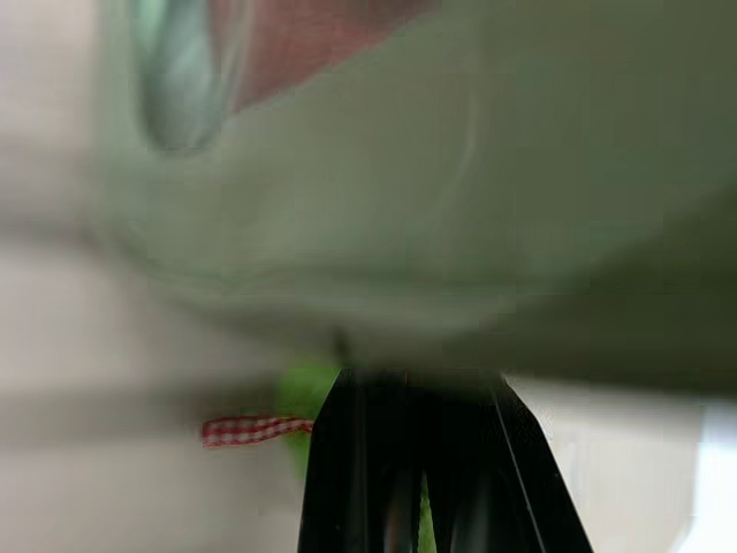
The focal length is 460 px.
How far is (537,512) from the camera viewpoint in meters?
0.055

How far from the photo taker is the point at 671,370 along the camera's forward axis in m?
0.084

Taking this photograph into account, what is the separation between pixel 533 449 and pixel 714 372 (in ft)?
0.150

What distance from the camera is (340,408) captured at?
0.061 meters

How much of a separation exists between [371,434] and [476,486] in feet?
0.054

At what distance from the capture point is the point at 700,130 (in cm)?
10.9

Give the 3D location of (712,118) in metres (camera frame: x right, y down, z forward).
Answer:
(0.086, -0.039, 0.110)

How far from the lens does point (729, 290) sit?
3.63 inches

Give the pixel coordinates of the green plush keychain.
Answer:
(302,396)

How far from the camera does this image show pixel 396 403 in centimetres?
6.1

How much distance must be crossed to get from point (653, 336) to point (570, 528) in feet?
0.171

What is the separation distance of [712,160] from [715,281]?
33 millimetres

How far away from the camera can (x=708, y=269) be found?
96mm

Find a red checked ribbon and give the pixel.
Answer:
[249,430]

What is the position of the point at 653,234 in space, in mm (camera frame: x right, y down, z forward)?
(67, -10, 104)

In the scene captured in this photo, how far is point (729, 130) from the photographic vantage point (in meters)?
0.108
